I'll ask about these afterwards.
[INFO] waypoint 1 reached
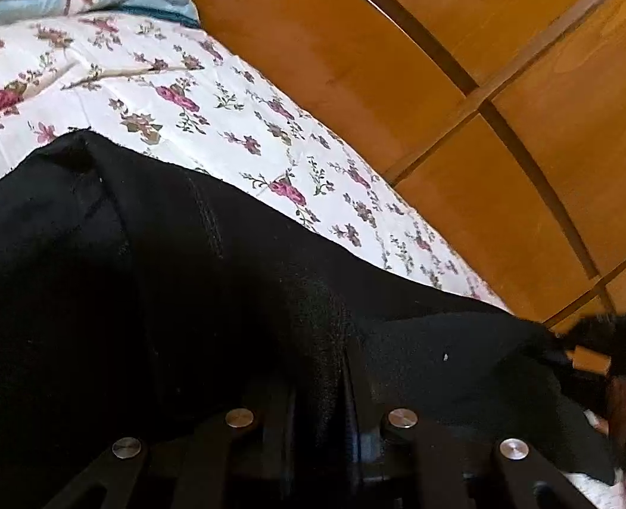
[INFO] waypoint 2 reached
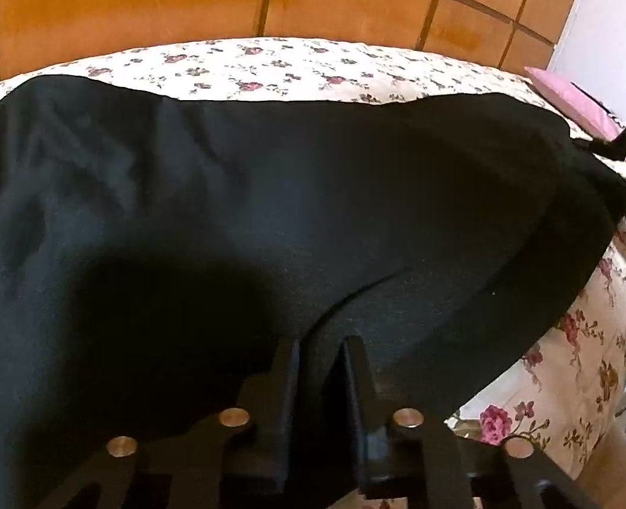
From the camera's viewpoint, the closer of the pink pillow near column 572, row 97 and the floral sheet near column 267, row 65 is the floral sheet.
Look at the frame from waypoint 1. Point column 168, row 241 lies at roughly 11 centimeters from the camera.
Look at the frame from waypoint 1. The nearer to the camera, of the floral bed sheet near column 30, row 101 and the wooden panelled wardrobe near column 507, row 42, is the floral bed sheet.
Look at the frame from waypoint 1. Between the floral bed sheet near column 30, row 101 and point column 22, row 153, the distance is 3 centimeters.
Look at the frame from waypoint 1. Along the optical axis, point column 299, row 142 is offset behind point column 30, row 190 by 20 centimeters.
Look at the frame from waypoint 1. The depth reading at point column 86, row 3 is 18 centimeters.
